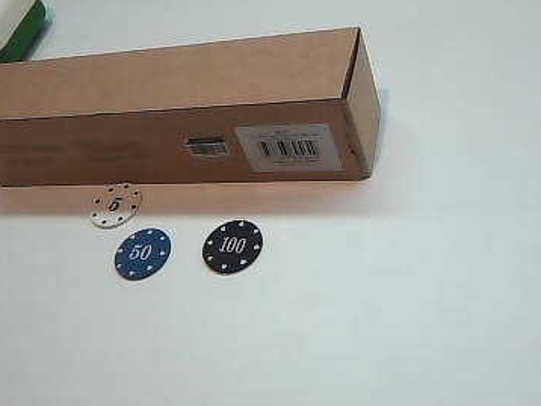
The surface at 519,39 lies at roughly 46.0 cm from the camera.
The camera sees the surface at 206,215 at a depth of 44.4 cm.
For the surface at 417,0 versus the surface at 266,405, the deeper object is the surface at 417,0.
